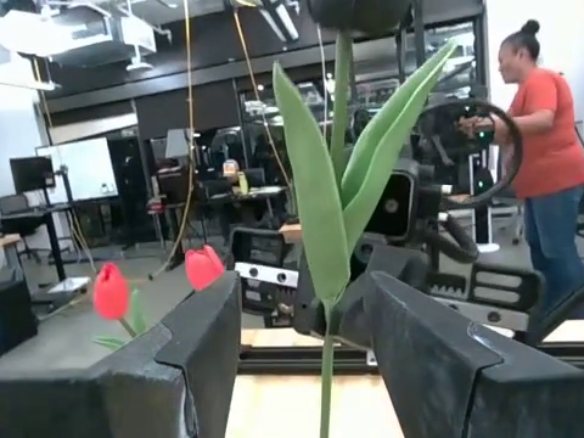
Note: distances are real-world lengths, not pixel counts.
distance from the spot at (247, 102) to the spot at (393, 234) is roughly 5.02 m
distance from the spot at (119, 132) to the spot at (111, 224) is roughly 1.25 m
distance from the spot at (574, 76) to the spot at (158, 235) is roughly 4.78 m
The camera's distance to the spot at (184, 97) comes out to 5.05 m.
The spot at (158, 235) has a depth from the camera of 5.15 m.
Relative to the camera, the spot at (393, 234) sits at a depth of 0.25 m.
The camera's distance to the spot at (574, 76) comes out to 3.64 m.
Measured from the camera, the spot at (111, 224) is 5.21 m away.
